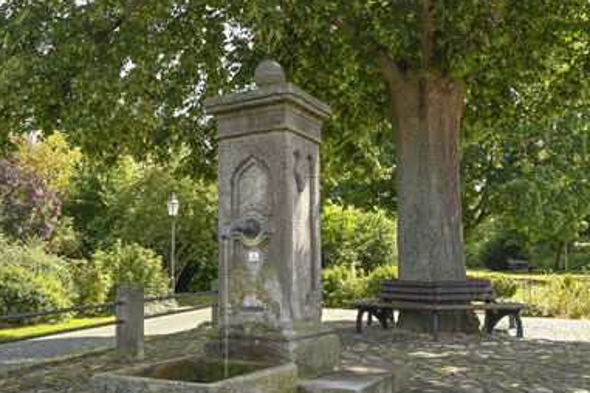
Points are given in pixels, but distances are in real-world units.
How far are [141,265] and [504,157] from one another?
42.4 feet

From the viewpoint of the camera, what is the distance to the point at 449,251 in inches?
419

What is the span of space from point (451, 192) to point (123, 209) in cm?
1810

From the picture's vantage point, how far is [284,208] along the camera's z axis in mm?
5193

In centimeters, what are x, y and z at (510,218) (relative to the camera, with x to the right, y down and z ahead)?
(743, 78, 2160)

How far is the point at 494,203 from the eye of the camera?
20722mm

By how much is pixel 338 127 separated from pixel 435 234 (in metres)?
3.14

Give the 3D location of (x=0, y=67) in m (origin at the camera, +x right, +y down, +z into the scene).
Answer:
(-4.21, -1.85, 8.56)

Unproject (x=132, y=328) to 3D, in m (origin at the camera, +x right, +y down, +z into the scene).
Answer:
(-2.39, 1.94, 8.84)

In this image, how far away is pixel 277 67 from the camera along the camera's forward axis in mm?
5519

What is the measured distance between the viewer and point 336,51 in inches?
394

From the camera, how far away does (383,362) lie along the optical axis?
19.4ft

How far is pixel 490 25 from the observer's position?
9.49 m

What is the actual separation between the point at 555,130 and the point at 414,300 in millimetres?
13871

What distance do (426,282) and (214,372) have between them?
5826 millimetres

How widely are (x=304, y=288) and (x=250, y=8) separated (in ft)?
15.8

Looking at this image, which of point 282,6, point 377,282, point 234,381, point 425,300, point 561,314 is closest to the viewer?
point 234,381

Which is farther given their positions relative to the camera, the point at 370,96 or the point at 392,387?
the point at 370,96

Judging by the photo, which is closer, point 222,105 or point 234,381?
point 234,381

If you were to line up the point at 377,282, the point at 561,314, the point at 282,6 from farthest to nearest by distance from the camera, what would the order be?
the point at 377,282
the point at 561,314
the point at 282,6

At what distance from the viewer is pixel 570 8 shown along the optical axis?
34.9 ft

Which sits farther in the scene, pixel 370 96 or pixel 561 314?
pixel 561 314

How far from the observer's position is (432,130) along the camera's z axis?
1069cm
